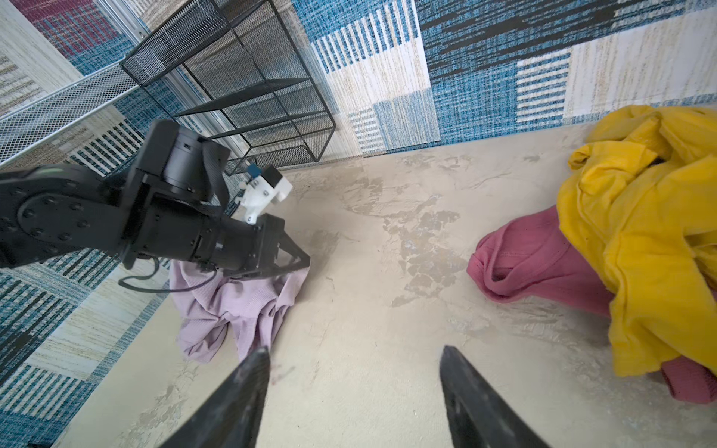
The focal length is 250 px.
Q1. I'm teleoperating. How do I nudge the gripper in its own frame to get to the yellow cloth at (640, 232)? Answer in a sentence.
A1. Measured from the fingertips in the gripper frame, the yellow cloth at (640, 232) lies 20.0 centimeters right, 0.3 centimeters up and 8.9 centimeters forward.

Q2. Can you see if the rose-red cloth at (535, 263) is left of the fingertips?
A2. nope

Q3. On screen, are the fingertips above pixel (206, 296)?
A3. Nope.

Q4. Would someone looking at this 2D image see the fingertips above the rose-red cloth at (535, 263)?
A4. Nope.

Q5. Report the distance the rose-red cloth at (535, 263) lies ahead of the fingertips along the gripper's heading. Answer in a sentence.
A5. The remaining forward travel before the fingers are even with the rose-red cloth at (535, 263) is 16.6 centimeters.

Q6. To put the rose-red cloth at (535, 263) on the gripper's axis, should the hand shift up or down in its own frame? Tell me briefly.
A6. Move down.

